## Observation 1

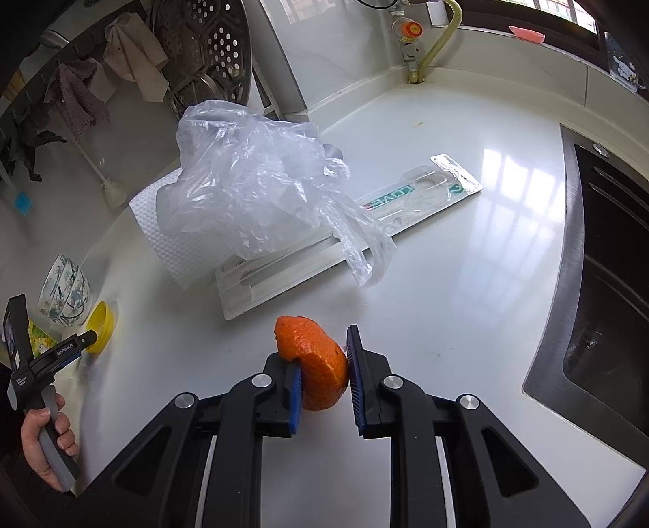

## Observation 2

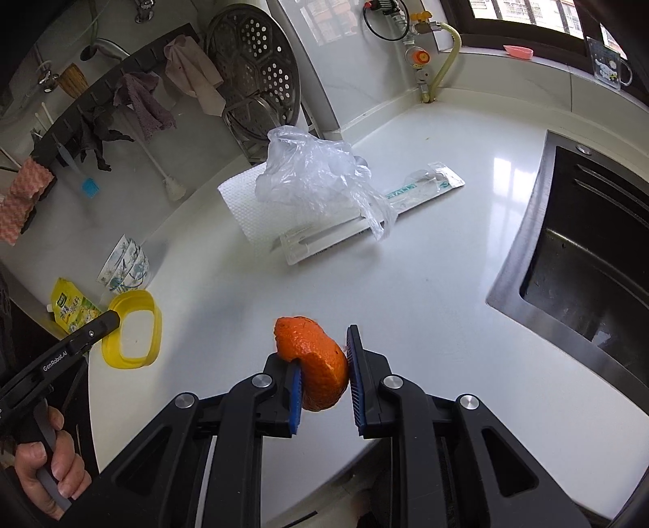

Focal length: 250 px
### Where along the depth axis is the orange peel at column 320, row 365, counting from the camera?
0.088 meters

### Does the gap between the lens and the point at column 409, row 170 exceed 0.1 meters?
yes

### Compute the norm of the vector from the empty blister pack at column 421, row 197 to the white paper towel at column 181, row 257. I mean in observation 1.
0.203 meters

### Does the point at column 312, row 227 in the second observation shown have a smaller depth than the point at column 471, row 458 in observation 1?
no

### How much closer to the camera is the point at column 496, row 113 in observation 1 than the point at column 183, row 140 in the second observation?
0.185 meters

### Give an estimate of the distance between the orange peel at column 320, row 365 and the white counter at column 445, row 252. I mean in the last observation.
0.186 meters

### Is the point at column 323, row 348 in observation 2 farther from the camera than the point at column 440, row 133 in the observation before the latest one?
no

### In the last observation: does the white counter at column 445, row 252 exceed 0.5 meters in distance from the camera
no

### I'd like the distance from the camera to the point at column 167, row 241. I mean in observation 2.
0.503 meters

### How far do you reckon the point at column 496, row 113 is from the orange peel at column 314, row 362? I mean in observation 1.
0.427 meters

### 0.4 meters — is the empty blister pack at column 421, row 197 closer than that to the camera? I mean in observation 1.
yes

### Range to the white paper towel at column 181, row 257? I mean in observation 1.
0.178 meters

